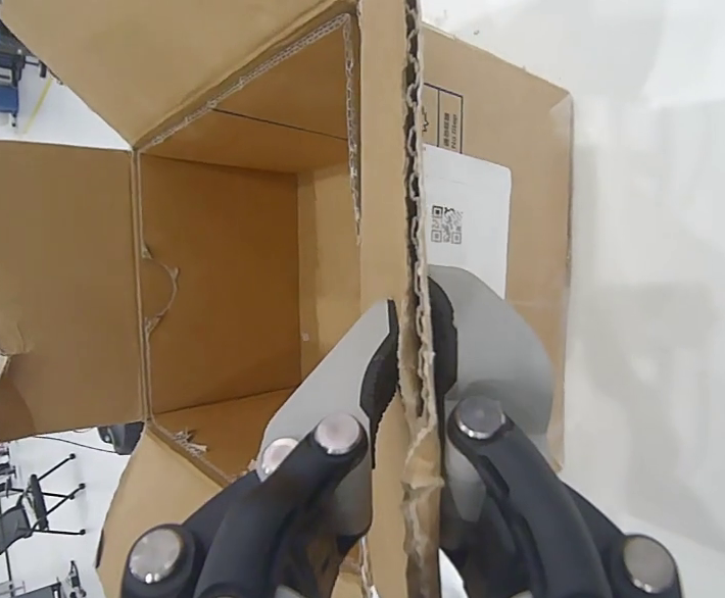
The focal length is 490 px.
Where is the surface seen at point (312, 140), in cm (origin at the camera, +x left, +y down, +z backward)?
(3.6, -10.9, -34.3)

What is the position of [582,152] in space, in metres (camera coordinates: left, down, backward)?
(-0.126, -0.086, -0.271)

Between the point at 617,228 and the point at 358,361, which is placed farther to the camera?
the point at 617,228

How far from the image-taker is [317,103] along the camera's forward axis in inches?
10.87

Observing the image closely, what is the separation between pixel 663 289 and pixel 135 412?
15.21 inches

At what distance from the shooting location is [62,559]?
16.061 ft

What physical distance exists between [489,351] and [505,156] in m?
0.153

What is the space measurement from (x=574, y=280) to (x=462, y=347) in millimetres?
209

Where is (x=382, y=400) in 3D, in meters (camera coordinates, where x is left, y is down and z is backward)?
(-0.004, 0.021, -0.103)

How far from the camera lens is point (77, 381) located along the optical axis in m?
0.382

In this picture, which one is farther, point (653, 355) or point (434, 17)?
point (434, 17)

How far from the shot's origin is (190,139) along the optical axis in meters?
0.347

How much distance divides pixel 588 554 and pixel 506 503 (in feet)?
0.047

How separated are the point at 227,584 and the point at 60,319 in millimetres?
371

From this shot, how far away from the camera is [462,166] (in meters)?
0.204

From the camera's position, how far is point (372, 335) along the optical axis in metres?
0.112

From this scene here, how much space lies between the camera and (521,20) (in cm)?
29.8

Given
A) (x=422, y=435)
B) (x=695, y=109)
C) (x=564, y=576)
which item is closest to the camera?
(x=564, y=576)

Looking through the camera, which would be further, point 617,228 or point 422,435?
point 617,228

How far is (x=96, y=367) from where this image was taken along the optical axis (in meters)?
0.388

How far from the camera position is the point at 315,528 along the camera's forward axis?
81mm

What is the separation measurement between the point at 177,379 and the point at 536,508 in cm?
39.0

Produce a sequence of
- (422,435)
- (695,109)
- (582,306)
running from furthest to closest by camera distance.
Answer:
(582,306), (695,109), (422,435)
